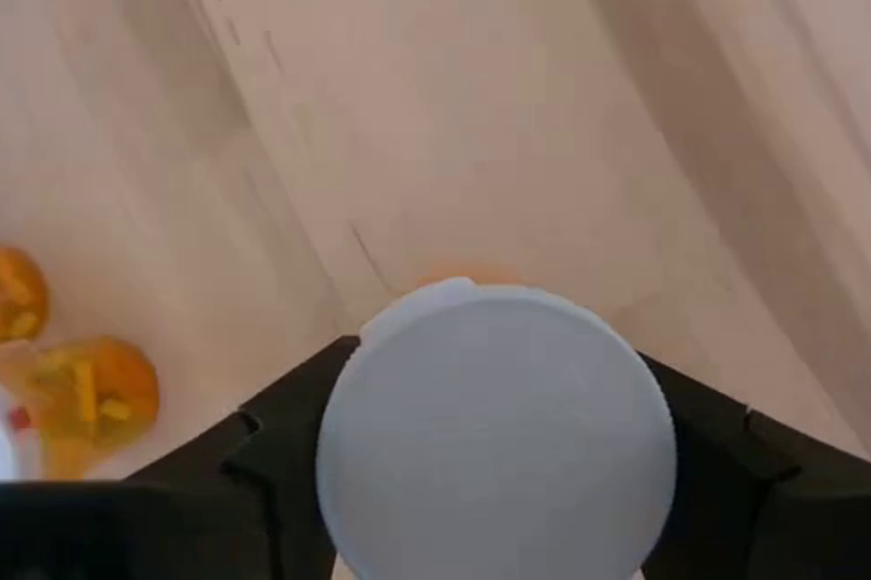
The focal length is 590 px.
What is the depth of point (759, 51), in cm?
17.6
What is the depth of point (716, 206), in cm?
17.8
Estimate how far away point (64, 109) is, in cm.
19.0
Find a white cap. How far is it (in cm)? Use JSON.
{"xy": [496, 443], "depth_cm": 6.8}
